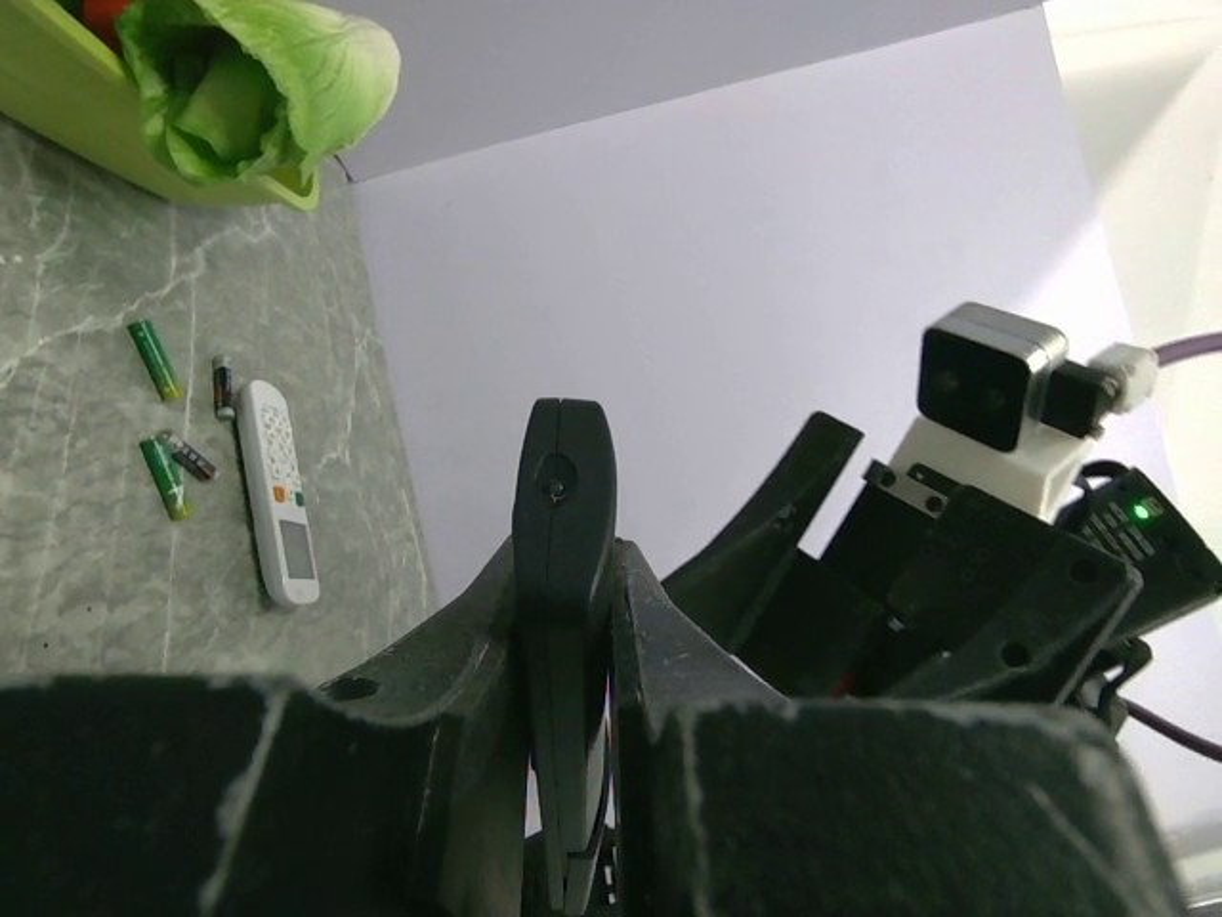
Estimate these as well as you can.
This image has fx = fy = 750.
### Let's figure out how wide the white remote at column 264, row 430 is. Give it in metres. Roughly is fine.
Around 0.03 m across.

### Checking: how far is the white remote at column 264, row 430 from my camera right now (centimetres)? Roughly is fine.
I'd say 46 cm.

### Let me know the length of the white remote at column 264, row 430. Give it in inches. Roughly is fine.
Probably 6 in.

